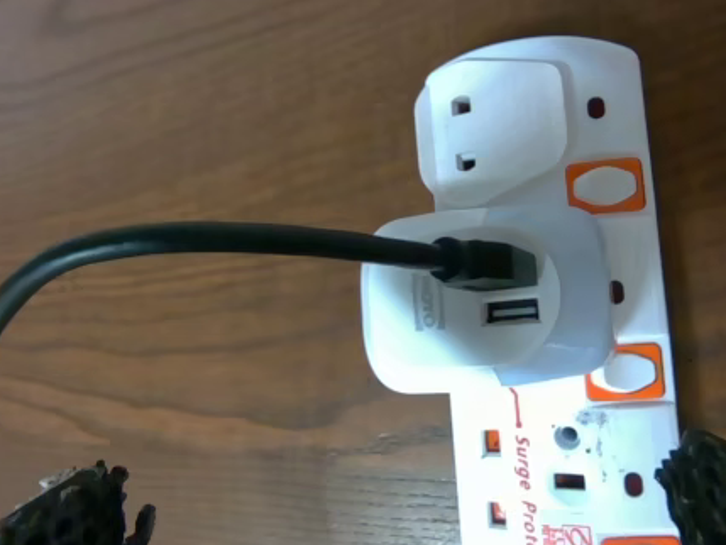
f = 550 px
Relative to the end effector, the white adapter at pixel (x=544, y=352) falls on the right.
